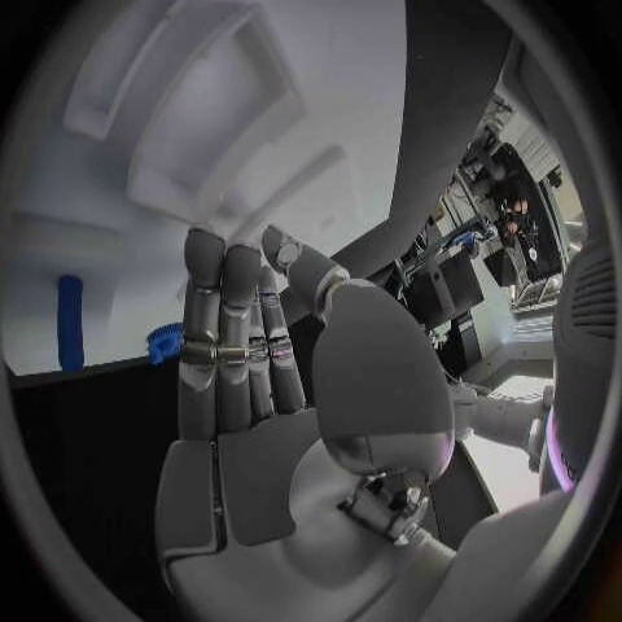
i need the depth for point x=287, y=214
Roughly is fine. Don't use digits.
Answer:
Twelve centimetres.
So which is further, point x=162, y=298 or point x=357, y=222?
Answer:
Point x=357, y=222.
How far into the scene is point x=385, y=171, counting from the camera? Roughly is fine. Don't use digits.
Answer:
Thirteen centimetres.
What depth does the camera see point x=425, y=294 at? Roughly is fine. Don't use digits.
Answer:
One hundred two centimetres.
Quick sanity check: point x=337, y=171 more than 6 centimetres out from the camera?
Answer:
Yes.
